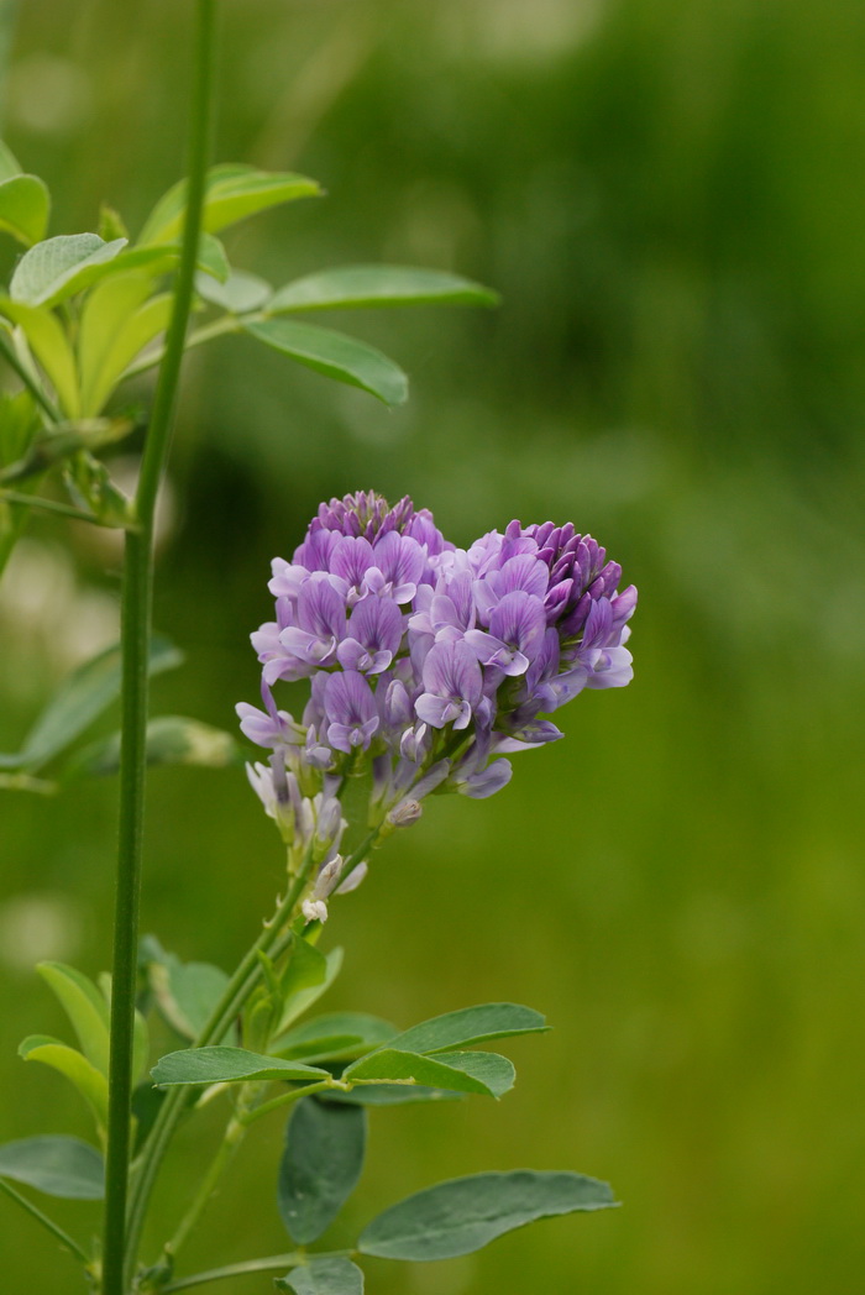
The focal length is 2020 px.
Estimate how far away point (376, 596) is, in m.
0.203
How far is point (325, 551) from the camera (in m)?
0.209
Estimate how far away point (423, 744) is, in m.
0.207
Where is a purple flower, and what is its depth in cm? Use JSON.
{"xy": [450, 685], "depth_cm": 20.1}
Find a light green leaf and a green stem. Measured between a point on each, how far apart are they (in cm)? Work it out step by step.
Light green leaf: at (477, 1214), depth: about 21.9 cm
Green stem: at (218, 1029), depth: about 20.4 cm
Gap across the image: about 3.5 cm
Depth gap = 21.9 - 20.4 = 1.5 cm
Total distance = sqrt(gap across the image^2 + depth gap^2) = sqrt(3.5^2 + 1.5^2) = 3.8 cm
